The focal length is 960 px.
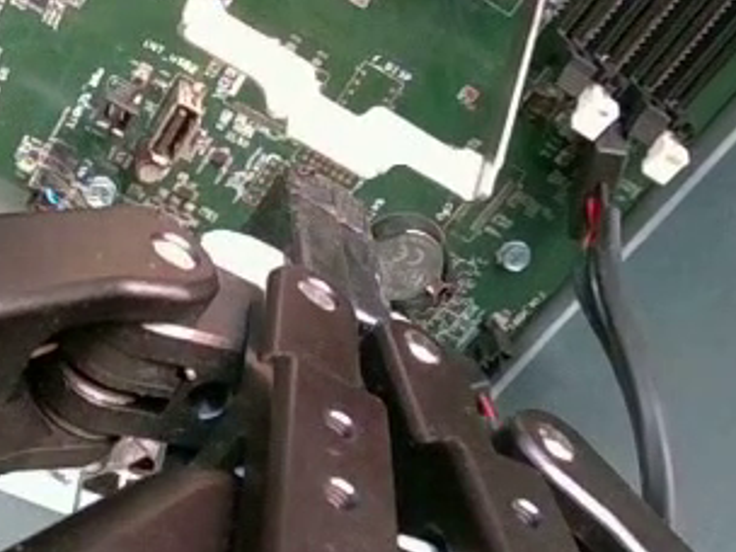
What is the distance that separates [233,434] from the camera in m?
0.099

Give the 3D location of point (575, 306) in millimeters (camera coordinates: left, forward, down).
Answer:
(-50, 245, 8)

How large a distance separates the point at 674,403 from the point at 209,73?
119mm

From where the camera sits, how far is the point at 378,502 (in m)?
0.087

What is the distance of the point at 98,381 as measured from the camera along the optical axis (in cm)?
10.7

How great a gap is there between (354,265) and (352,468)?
5.9cm

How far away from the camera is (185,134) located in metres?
0.201

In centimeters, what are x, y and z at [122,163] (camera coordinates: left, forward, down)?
(5.7, 21.6, -2.6)

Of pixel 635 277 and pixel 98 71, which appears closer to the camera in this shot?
pixel 98 71

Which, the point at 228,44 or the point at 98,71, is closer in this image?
the point at 228,44

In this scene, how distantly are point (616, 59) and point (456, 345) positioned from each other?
3.22 inches

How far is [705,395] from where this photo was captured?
0.198 meters

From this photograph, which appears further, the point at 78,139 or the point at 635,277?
the point at 635,277

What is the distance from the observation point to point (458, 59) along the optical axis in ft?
0.704

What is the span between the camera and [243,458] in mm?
95

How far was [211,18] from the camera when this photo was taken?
5.95 inches

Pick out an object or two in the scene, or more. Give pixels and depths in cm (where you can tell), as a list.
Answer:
- thin wire locking lever [516, 95]
- cpu cover [269, 56]: 15.4 cm

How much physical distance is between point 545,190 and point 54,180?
11.5cm
